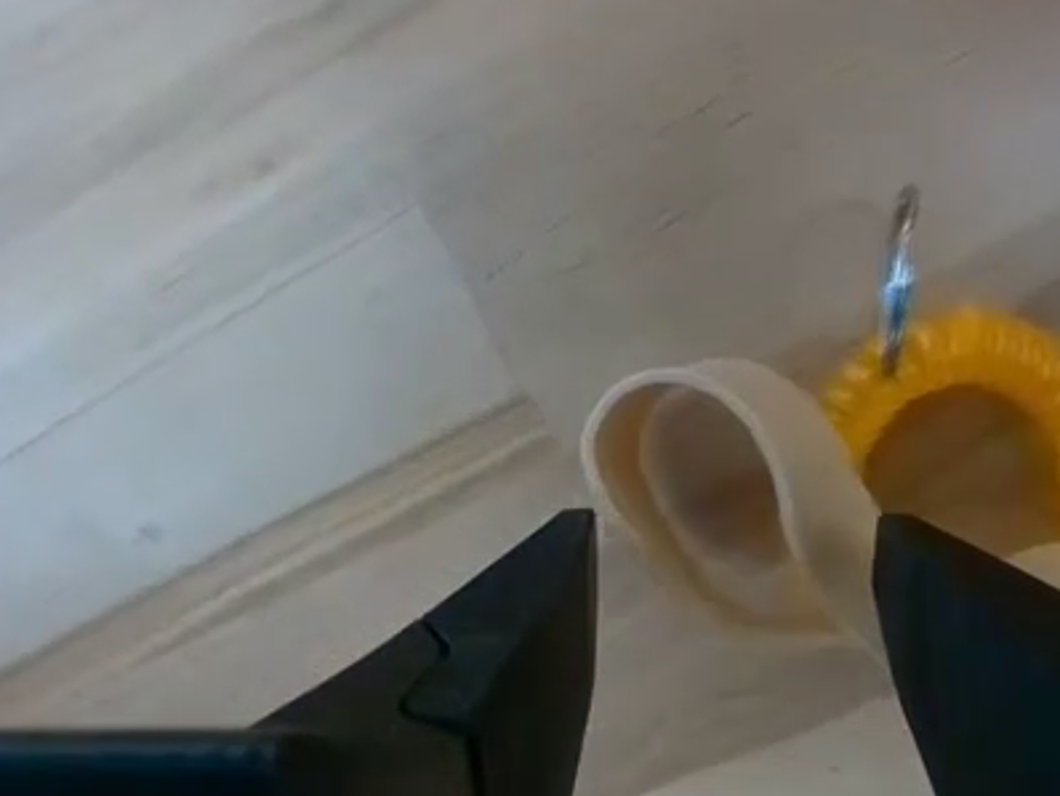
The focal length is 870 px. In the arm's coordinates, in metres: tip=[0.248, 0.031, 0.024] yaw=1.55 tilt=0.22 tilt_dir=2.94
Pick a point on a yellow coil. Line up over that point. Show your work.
Yellow coil: pixel (976, 347)
Spot straight below the gripper: (716, 516)
Offset right in the image: about 0.034 m
Offset up in the image: about 0.026 m
Image right, in the arm's axes = (cos(yaw), sin(yaw)) = (cos(1.55), sin(1.55)) = (0.021, 1.000)
Image up, in the arm's axes = (-sin(yaw), cos(yaw)) = (-1.000, 0.021)
Move = offset right * image right + offset up * image up = 0.034 * (0.021, 1.000) + 0.026 * (-1.000, 0.021) = (-0.025, 0.035) m
New position = tip + move = (0.248, 0.031) + (-0.025, 0.035) = (0.223, 0.066) m
Distance to move = sqrt((-0.025)^2 + 0.035^2) = 0.043 m
Lined up before the move (within 0.02 m)? 0.043 >= 0.02, so no
